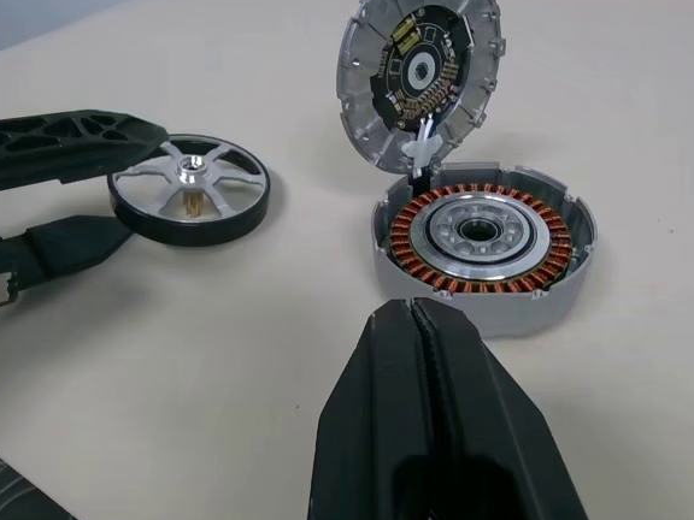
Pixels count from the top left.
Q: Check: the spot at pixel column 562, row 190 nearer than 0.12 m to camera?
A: Nope
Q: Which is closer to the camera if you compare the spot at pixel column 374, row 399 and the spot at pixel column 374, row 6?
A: spot at pixel column 374, row 399
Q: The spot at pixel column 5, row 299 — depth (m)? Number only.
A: 0.186
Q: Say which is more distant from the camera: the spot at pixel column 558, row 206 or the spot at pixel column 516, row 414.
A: spot at pixel column 558, row 206
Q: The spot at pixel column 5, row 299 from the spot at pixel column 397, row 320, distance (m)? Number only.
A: 0.177
